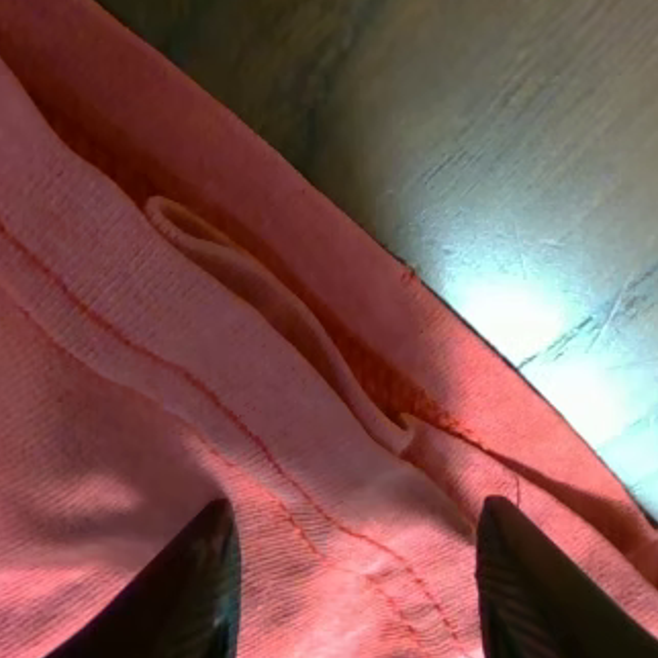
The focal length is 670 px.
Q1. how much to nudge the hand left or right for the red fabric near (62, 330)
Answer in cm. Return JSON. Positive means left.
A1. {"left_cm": 3.5}

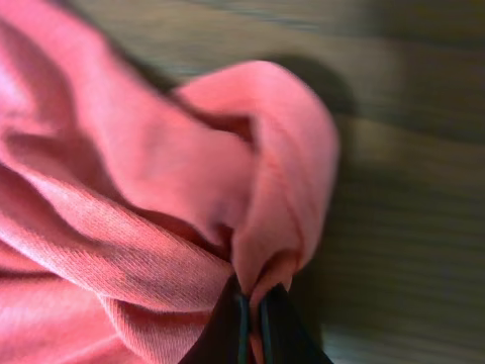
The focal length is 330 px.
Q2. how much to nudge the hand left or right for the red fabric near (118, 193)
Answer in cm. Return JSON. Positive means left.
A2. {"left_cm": 4.4}

